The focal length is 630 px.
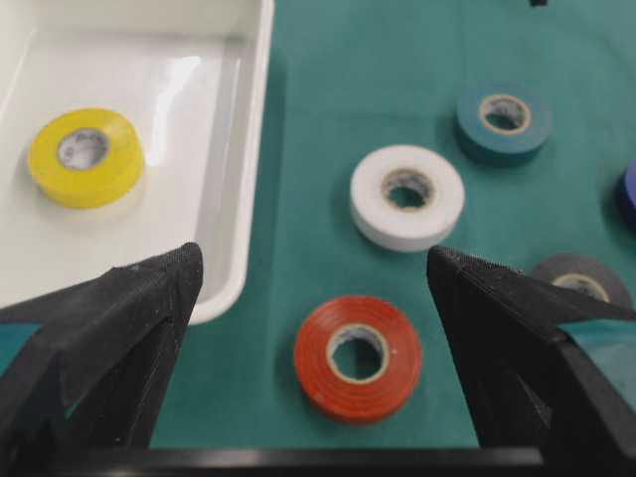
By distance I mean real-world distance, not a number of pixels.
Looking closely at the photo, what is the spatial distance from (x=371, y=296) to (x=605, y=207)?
0.603 feet

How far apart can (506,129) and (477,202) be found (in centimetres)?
7.2

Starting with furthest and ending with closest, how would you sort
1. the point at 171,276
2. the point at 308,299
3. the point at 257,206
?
the point at 257,206
the point at 308,299
the point at 171,276

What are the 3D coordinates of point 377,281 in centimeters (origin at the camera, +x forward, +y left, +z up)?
(41.2, -4.5, -3.1)

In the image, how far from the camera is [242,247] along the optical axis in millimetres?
377

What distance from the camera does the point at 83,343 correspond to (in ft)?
0.31

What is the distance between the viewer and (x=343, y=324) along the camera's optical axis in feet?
1.24

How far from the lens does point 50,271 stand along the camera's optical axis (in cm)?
40.9

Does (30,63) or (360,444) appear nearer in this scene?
(360,444)

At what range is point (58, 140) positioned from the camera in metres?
0.44

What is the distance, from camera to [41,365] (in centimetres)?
8.9

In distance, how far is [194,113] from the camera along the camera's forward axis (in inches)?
18.86

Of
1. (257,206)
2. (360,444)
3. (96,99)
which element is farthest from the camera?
(96,99)

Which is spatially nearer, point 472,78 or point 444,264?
point 444,264

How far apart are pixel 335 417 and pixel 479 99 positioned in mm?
260

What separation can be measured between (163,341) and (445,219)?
30.2 centimetres

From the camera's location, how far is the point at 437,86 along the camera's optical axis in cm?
49.9

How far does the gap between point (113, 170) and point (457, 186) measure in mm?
232

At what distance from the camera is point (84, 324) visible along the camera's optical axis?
0.10 metres

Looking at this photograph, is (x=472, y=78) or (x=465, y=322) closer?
(x=465, y=322)

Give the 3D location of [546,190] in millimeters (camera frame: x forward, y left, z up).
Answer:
(451, -170, 31)

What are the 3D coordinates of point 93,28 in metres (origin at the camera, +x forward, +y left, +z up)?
(0.520, 0.177, 0.170)

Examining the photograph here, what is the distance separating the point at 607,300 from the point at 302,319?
0.19 meters
